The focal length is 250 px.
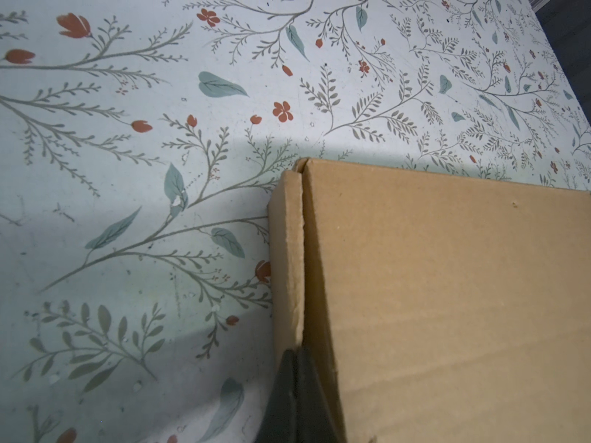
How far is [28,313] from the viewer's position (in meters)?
0.105

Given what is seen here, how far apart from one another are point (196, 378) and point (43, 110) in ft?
0.483

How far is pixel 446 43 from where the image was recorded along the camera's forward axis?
311 millimetres

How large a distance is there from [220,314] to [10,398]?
8.2 cm

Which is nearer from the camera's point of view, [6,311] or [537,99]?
[6,311]

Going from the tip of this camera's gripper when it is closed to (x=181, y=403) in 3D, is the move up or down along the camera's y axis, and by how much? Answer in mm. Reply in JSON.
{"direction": "down", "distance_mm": 30}

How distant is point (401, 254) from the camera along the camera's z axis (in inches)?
4.88

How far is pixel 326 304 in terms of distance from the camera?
0.104 m

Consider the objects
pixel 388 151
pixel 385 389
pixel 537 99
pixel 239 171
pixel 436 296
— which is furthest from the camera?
pixel 537 99

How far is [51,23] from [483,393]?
0.924ft

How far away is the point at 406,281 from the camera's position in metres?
0.119

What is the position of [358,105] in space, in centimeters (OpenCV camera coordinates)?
(5.6, -9.5, 21.9)

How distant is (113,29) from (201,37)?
51 millimetres

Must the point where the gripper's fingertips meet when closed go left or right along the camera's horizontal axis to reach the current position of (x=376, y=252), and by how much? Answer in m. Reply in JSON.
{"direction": "right", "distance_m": 0.040}

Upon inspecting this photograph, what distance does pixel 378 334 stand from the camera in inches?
4.21

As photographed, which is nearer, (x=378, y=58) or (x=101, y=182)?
(x=101, y=182)

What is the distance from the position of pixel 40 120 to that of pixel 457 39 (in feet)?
1.416

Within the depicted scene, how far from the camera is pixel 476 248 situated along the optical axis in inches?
5.62

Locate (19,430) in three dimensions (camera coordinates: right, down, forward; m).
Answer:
(-0.107, 0.076, 0.096)

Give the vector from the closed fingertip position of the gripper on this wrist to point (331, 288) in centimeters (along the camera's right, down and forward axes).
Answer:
(1.7, -2.4, 1.3)

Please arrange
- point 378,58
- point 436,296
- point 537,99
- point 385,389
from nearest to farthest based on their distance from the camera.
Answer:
point 385,389 < point 436,296 < point 378,58 < point 537,99

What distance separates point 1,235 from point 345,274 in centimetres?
15.1

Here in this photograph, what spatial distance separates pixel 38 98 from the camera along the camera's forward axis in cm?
12.5

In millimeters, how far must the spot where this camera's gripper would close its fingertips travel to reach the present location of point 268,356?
50

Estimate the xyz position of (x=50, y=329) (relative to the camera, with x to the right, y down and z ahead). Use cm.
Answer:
(-10.5, 4.3, 10.6)

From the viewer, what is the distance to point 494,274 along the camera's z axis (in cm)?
14.0

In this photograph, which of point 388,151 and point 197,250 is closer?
point 197,250
